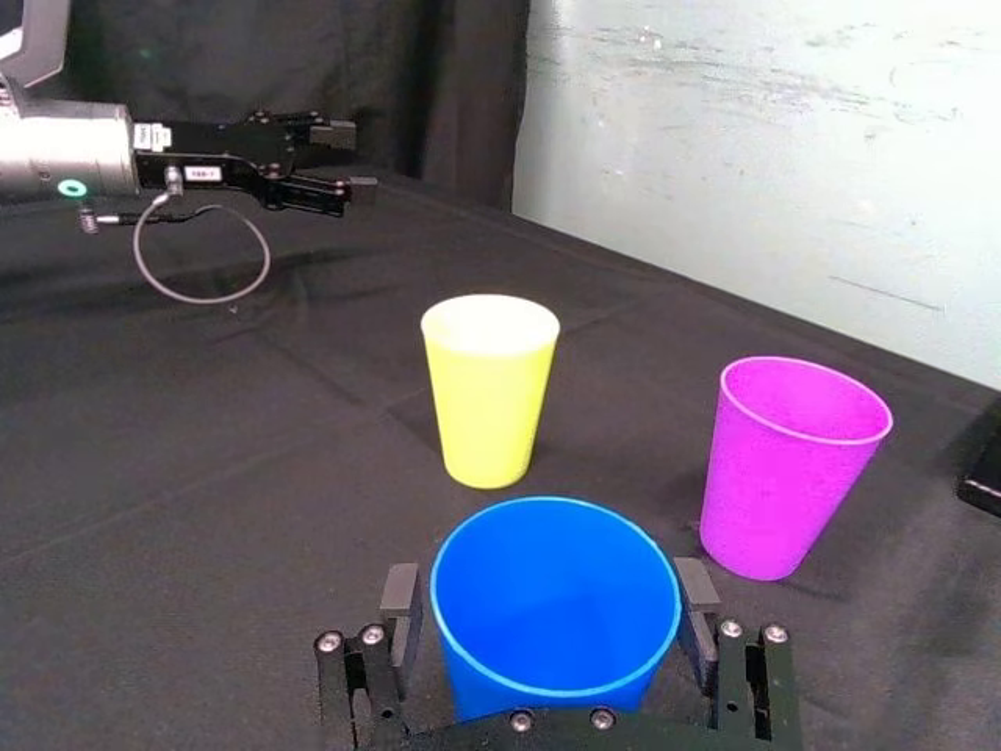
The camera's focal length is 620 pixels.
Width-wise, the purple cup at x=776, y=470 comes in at 55 mm.
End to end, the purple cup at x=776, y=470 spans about 95 mm.
